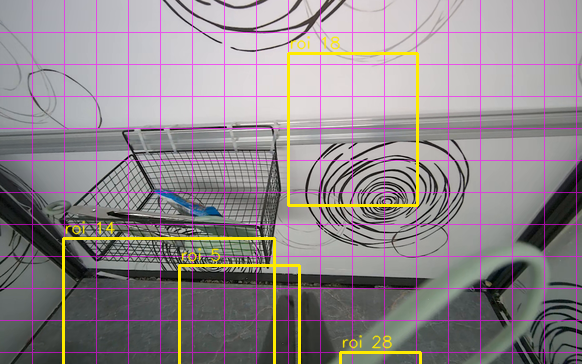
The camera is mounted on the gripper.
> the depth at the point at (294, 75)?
13.3 inches.
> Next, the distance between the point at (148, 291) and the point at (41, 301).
11.6 inches.
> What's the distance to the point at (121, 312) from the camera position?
23.4 inches.
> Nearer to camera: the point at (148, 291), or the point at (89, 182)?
The point at (89, 182).
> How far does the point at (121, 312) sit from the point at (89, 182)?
12.7 inches.
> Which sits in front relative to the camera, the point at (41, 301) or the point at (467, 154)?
The point at (467, 154).
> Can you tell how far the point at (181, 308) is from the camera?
23.2 inches.
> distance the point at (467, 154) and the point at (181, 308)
28.3 inches.
